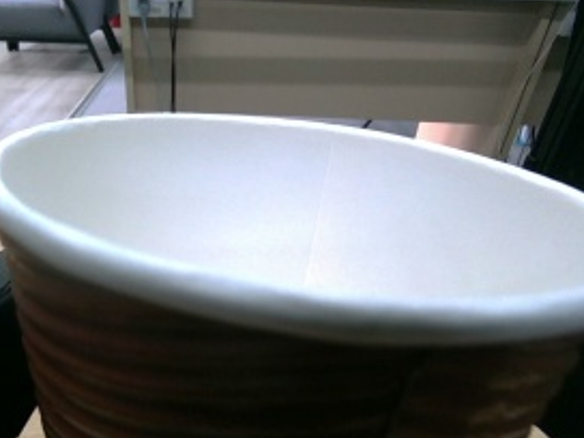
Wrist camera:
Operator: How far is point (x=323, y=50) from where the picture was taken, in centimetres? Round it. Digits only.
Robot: 136
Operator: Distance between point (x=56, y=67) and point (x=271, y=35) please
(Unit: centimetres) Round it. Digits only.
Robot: 220
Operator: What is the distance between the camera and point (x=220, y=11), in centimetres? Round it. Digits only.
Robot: 126
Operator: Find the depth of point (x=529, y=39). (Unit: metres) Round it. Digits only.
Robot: 1.45
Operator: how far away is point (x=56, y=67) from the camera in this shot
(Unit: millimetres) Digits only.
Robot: 2885
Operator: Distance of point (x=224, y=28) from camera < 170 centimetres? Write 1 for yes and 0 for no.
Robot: 1
